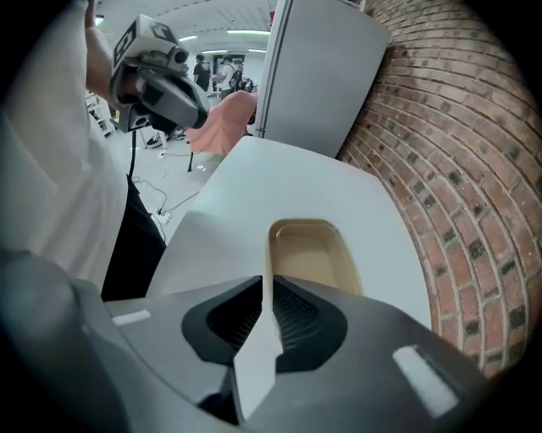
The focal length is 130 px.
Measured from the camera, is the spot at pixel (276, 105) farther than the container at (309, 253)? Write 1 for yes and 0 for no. 1
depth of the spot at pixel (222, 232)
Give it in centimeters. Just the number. 20.0
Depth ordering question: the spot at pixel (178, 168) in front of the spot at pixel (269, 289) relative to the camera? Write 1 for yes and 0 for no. 0
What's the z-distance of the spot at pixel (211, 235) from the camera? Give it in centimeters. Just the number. 19.3
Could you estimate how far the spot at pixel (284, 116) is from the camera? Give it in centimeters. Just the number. 59.6
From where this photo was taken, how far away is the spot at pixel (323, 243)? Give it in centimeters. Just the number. 20.0
